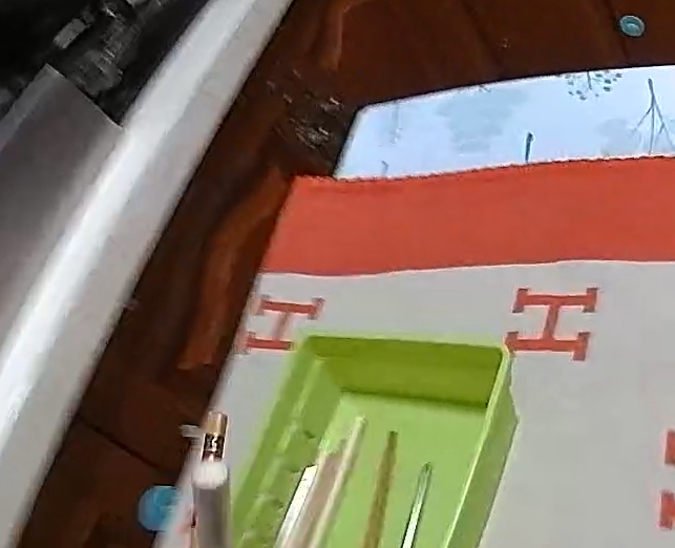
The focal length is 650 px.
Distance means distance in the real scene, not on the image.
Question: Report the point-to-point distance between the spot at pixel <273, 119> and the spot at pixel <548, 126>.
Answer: Approx. 11.8 inches.

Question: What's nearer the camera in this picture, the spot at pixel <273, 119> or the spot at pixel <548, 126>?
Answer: The spot at pixel <548, 126>.

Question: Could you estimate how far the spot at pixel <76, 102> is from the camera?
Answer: Approx. 19.5 inches.

